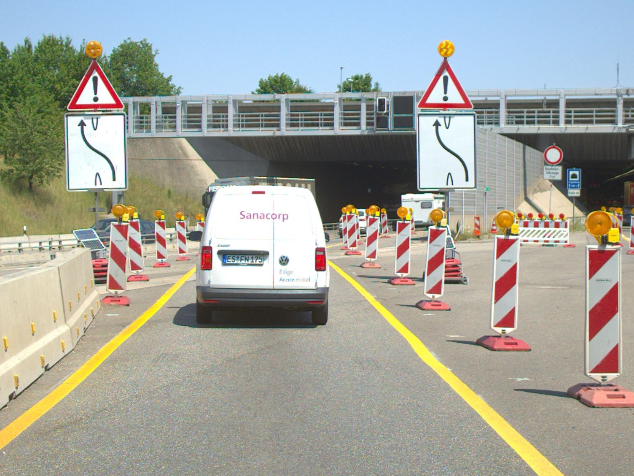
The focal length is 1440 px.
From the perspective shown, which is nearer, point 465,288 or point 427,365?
point 427,365

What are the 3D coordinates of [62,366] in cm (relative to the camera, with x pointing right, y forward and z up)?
(-241, 1370, -121)

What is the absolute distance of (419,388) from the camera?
12.8 metres

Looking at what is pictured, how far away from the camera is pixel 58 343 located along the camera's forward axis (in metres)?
13.6

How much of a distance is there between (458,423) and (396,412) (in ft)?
2.47

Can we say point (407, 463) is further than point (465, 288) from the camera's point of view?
No

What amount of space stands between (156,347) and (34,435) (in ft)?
20.2

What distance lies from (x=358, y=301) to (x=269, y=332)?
6083 millimetres

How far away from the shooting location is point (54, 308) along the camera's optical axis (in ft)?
45.7

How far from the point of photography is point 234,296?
58.6 feet

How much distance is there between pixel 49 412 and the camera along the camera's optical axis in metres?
11.0

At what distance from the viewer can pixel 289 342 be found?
55.3 feet

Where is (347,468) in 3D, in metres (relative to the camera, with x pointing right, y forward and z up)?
(0.18, 8.68, -1.38)

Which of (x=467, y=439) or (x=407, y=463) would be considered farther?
(x=467, y=439)

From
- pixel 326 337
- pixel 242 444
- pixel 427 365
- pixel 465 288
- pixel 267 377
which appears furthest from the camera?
pixel 465 288

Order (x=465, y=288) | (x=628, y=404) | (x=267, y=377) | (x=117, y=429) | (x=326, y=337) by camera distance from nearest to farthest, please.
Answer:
1. (x=117, y=429)
2. (x=628, y=404)
3. (x=267, y=377)
4. (x=326, y=337)
5. (x=465, y=288)

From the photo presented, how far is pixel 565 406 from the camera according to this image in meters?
11.7

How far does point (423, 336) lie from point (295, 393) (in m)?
5.71

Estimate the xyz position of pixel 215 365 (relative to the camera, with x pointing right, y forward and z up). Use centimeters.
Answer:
(-101, 1433, -126)

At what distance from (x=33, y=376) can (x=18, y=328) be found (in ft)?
1.48

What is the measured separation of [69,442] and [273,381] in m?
3.68

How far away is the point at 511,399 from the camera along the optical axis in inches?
475

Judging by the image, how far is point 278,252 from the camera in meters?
17.9
